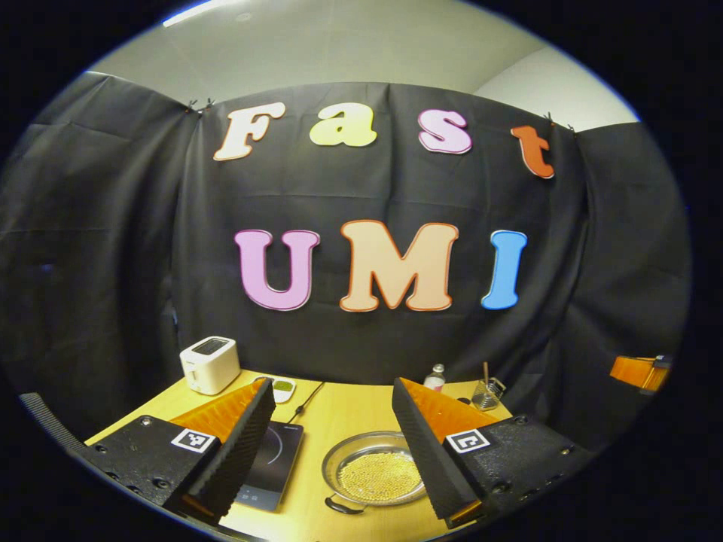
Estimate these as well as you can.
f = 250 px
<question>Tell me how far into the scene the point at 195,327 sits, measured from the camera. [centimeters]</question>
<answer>78.4 centimeters</answer>
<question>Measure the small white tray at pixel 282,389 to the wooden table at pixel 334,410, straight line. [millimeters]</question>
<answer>202 millimeters</answer>
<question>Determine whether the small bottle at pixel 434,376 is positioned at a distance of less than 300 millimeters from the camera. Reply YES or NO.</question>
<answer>NO</answer>
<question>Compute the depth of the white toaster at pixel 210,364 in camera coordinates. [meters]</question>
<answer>0.575 meters</answer>
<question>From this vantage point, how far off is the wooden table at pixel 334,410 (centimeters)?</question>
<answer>61.5 centimeters</answer>
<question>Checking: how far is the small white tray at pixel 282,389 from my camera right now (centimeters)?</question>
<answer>68.5 centimeters</answer>
